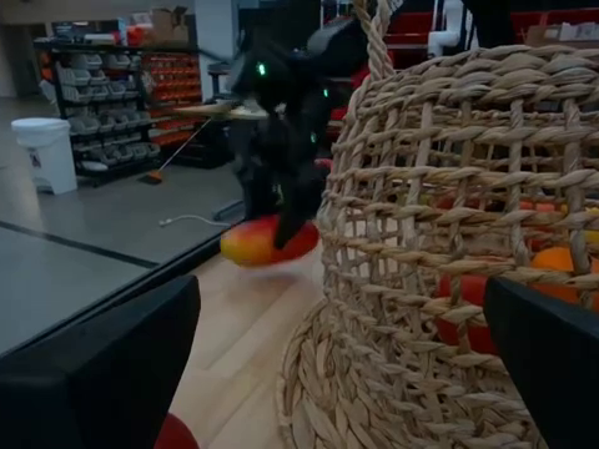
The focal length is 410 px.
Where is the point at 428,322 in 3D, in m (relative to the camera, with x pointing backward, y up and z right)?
(-0.180, -0.044, 0.058)

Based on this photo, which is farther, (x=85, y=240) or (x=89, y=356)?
(x=85, y=240)

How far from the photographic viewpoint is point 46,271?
2.115m

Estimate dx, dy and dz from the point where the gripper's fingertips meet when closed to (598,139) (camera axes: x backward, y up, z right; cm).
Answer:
(-3.1, 5.1, 9.3)

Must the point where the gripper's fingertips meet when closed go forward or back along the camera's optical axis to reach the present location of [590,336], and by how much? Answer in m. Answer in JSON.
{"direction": "back", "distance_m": 0.038}

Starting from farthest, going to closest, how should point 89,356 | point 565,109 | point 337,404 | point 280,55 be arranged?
point 280,55 > point 337,404 > point 565,109 > point 89,356

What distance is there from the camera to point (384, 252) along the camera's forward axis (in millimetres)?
191

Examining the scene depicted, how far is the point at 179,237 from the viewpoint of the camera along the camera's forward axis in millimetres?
2507

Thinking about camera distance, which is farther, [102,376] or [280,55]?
[280,55]

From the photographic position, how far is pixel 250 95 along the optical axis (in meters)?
0.458

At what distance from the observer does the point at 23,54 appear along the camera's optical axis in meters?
5.098

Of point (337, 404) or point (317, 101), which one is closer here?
point (337, 404)

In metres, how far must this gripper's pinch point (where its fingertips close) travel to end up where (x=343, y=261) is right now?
0.116

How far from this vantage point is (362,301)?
205mm

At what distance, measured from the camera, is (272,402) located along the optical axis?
1.005ft

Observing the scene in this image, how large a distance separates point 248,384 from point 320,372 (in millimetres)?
60

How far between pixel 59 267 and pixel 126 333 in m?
2.439

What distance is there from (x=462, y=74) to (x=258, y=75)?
1.025ft

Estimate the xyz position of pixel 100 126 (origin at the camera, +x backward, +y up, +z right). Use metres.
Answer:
(-3.352, 0.801, -1.625)

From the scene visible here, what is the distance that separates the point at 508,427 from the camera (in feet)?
0.560

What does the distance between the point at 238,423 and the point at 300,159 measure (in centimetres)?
28.1

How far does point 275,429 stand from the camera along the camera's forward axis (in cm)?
28.1

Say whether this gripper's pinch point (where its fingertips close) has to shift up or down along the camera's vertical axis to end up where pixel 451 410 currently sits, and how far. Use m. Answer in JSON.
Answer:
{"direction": "down", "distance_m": 0.064}

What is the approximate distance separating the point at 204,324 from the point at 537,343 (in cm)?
35.5

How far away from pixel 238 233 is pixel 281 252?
5.4 centimetres

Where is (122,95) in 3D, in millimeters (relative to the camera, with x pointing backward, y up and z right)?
(-3429, 1082, -1477)

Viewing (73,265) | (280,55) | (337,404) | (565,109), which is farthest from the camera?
(73,265)
